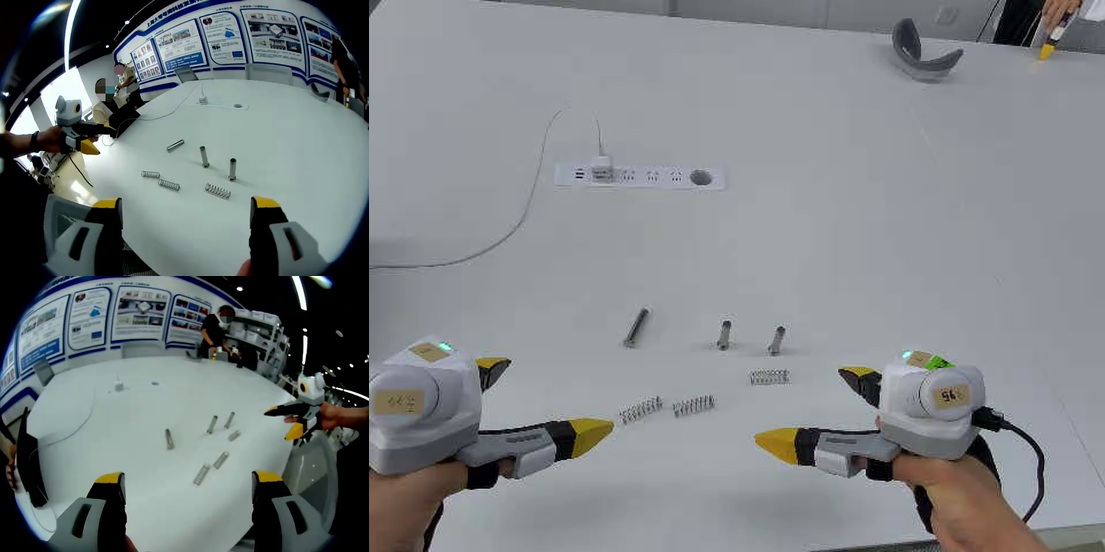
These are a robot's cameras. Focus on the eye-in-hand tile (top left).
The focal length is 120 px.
Looking at this photo, what's the depth of the pins at column 203, row 156? Measure in millimetres. No need to be exact.
Roughly 257 mm.
At what distance from the camera does point column 247, row 165 appear? Measure in millimetres. No need to be exact.
Depth: 248 mm.
From the camera, how far is point column 218, row 76? Measure in millimetres. No need to be exact.
Point column 218, row 76 sits about 2007 mm away.
How far does the camera sit from point column 261, row 78? Measure in millimetres. No need to be exact.
761 mm.
How far apart, point to point, are the pins at column 203, row 156 and point column 140, row 90? Measure in millimetres. No need to be exact.
My estimate is 4081 mm.
Which is the far one, point column 194, row 222 or point column 140, row 90?
Point column 140, row 90 is the more distant one.
Along the viewing direction, how far away is point column 188, row 46? Measure in millimetres. No need to be exact.
It's 1839 mm away.
